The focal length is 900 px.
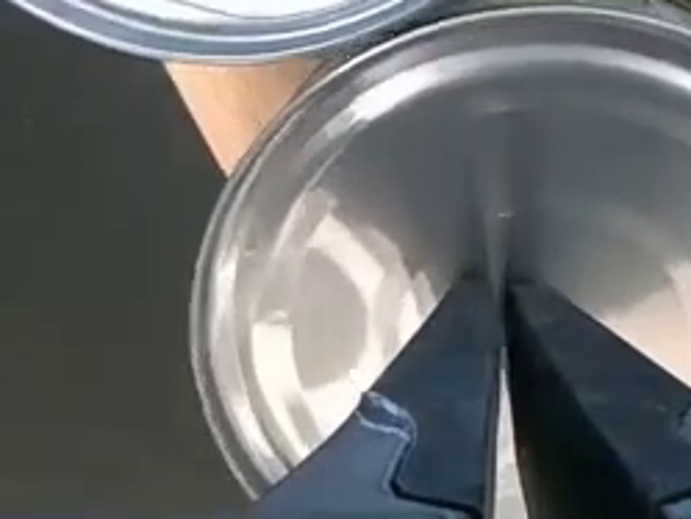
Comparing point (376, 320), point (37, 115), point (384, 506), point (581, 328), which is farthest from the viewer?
point (37, 115)

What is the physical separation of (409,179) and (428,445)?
4.7cm

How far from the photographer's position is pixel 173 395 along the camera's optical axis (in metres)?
0.254

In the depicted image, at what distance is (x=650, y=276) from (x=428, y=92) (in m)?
0.035

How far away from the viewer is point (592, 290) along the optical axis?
110mm

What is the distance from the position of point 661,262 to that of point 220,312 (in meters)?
0.056

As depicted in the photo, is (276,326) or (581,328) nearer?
(581,328)

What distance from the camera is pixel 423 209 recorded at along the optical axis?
0.109 meters

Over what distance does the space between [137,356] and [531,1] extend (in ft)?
0.590

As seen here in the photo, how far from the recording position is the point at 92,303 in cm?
24.7

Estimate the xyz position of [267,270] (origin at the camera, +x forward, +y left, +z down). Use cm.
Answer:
(11.6, 0.9, 0.1)

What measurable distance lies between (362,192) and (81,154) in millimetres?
138

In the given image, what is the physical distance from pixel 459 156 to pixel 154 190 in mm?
138

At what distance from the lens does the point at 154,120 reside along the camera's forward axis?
0.727 ft

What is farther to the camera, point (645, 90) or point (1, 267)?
point (1, 267)

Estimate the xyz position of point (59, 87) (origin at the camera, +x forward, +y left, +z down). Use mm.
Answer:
(222, 68, -42)

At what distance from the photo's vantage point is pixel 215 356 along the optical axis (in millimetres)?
122

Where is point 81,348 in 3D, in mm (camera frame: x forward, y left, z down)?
(253, 70, 23)

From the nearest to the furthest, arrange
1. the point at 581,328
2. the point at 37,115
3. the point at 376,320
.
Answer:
the point at 581,328 → the point at 376,320 → the point at 37,115

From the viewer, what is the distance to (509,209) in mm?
107

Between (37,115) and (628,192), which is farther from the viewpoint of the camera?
(37,115)

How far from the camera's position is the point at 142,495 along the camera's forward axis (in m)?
0.270

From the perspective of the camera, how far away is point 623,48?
96 mm
